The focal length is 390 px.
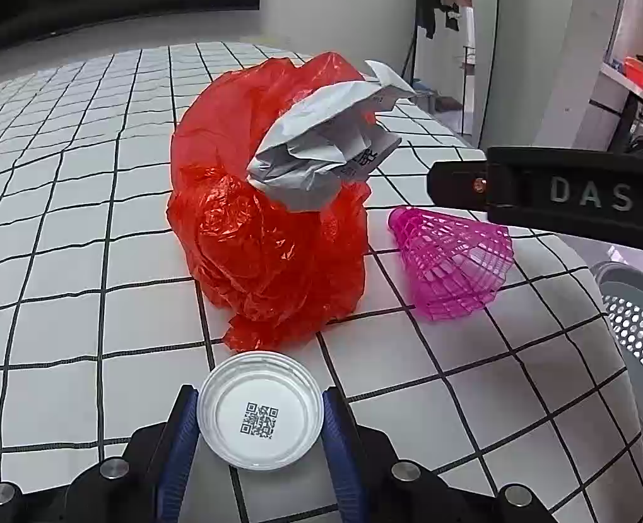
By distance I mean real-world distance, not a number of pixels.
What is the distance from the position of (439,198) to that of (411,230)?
0.156 feet

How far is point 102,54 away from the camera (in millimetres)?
1056

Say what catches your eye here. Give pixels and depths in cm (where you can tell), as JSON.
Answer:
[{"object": "pink plastic shuttlecock", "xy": [453, 262]}, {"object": "white plastic lid", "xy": [260, 420], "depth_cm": 11.9}, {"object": "crumpled red plastic bag", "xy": [273, 230], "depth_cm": 10.7}]

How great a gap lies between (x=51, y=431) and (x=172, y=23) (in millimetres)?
1391

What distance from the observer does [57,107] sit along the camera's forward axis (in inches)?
13.18

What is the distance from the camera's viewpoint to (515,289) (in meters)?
0.209

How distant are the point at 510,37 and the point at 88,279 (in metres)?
1.825

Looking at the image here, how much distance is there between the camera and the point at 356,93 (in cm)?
8.5

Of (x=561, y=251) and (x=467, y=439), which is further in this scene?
(x=561, y=251)

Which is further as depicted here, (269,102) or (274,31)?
(274,31)

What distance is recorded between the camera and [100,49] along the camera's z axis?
1042 mm

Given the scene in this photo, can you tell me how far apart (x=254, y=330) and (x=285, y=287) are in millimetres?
32

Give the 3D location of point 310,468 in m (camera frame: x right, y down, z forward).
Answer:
(-0.002, 0.072, 0.122)

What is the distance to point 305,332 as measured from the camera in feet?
0.499

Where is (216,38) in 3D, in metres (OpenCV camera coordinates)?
(-0.342, -0.814, 1.198)

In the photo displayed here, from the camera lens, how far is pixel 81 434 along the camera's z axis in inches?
4.42

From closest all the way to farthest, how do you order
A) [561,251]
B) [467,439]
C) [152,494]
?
1. [152,494]
2. [467,439]
3. [561,251]

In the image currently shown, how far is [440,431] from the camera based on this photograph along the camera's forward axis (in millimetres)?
139
